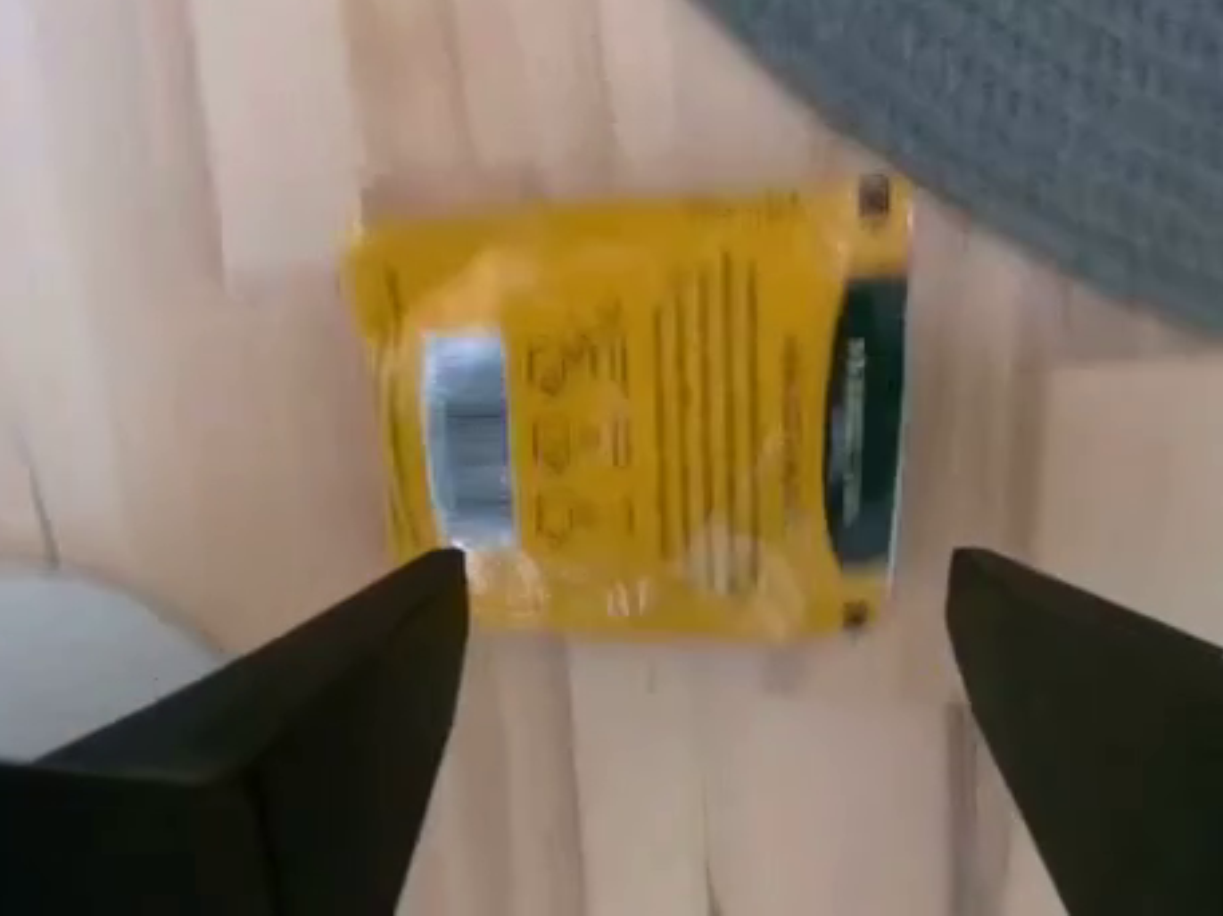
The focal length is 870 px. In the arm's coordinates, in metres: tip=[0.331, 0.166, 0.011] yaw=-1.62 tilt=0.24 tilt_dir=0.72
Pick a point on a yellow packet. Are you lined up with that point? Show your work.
Yellow packet: at (635, 403)
Going straight down, the gripper lands at: (722, 565)
Offset right in the picture ~ -0.012 m
Offset up in the picture ~ 0.022 m
Picture right, in the arm's axes = (cos(yaw), sin(yaw)) = (cos(-1.62), sin(-1.62)) = (-0.049, -0.999)
Picture up, in the arm's axes = (-sin(yaw), cos(yaw)) = (0.999, -0.049)
Move = offset right * picture right + offset up * picture up = -0.012 * (-0.049, -0.999) + 0.022 * (0.999, -0.049) = (0.023, 0.011) m
Target = tip + move = (0.331, 0.166) + (0.023, 0.011) = (0.354, 0.177) m
Distance to move = sqrt(0.023**2 + 0.011**2) = 0.025 m
Lined up (within 0.02 m)? 0.025 >= 0.02, so no
